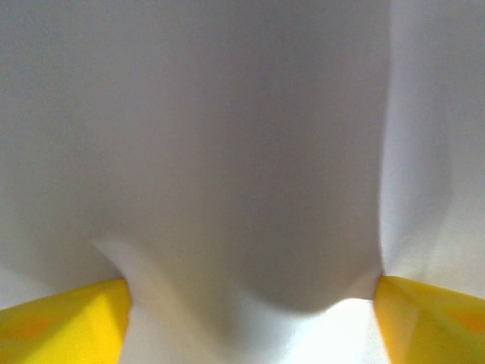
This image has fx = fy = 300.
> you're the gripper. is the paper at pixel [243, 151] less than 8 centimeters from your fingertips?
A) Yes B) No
A)
